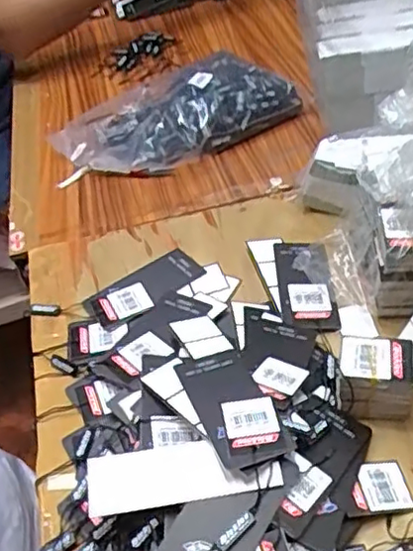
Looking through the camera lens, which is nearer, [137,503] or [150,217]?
[137,503]

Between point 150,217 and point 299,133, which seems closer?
point 150,217

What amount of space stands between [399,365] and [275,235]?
22.6 centimetres

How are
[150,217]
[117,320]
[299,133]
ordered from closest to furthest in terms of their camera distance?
[117,320]
[150,217]
[299,133]

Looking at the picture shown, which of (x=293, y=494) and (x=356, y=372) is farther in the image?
(x=356, y=372)

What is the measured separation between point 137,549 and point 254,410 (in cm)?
11.5

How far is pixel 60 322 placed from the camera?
57.1cm

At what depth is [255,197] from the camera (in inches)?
26.76

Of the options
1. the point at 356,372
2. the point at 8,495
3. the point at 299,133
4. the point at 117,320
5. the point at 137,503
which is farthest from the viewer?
the point at 8,495

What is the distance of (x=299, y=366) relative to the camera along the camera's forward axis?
0.47m

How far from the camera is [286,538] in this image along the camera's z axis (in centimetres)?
37.4

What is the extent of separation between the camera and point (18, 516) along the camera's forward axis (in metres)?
0.98

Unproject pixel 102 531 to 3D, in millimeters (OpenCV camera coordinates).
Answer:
(-68, 167, 409)

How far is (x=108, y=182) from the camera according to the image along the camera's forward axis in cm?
74.5

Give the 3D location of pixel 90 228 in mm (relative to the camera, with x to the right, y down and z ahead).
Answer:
(-119, -48, 663)

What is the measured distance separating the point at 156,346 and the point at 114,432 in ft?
0.27

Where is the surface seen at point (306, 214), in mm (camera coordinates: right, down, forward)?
(101, -61, 640)

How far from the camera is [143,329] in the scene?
0.54 meters

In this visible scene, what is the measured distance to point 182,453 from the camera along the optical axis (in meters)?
0.41

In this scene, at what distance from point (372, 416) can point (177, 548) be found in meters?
0.18

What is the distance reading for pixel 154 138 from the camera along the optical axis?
0.71 meters

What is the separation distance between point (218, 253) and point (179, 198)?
112mm

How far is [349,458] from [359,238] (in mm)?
193
